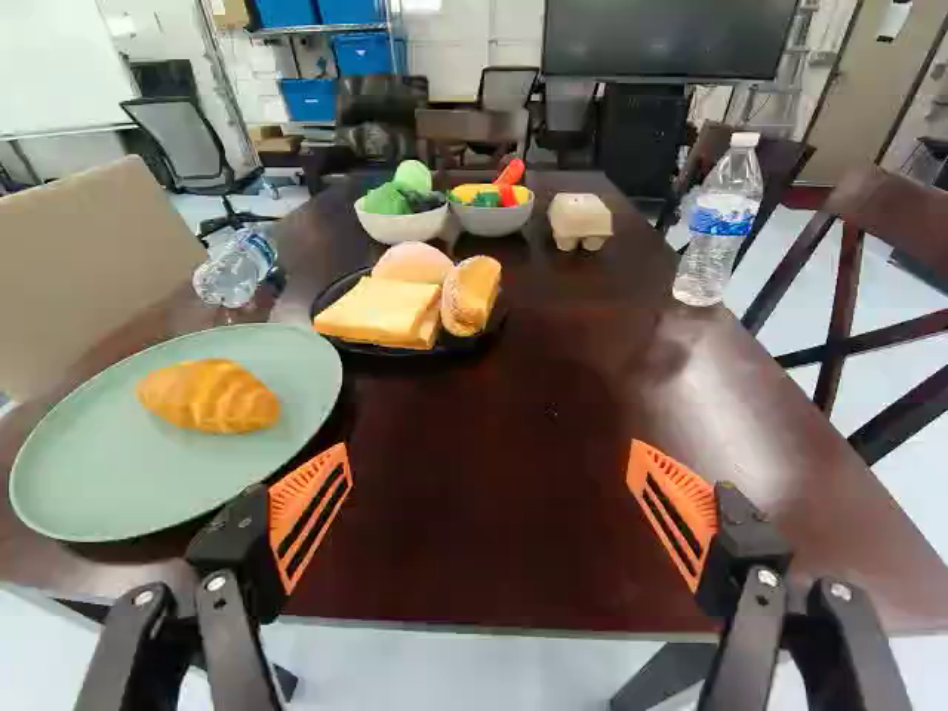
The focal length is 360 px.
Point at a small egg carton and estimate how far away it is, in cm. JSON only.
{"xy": [581, 218], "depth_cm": 58.8}
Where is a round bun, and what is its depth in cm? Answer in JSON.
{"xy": [409, 259], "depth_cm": 47.6}
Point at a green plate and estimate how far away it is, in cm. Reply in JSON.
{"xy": [104, 470], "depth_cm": 27.3}
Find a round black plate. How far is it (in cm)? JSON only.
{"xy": [449, 344], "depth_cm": 39.4}
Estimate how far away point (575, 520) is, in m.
0.249
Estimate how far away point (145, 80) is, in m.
3.163
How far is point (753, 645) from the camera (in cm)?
8.8
